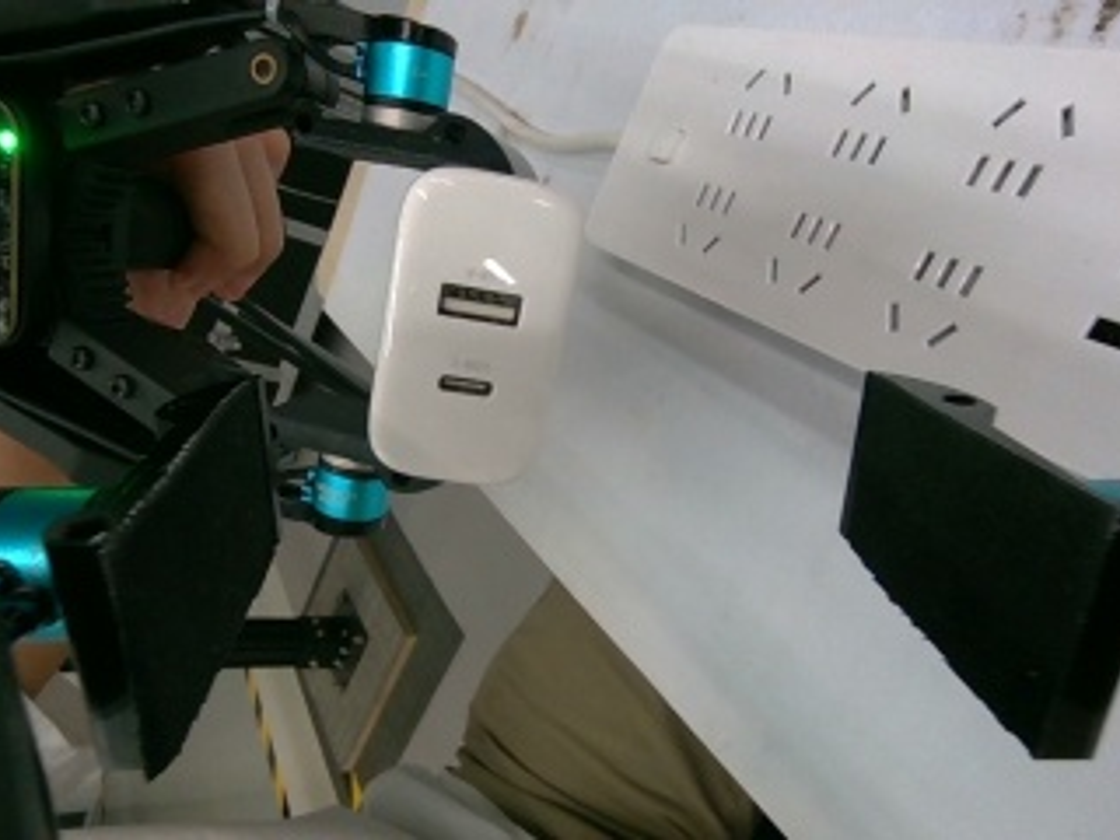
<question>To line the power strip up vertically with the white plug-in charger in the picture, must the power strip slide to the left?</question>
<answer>yes</answer>
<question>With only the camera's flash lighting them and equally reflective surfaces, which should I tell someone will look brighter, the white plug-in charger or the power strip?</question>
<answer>the white plug-in charger</answer>
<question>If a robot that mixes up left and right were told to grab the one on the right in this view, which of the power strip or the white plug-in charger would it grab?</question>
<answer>the white plug-in charger</answer>
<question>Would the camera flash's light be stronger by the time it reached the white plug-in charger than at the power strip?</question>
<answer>yes</answer>
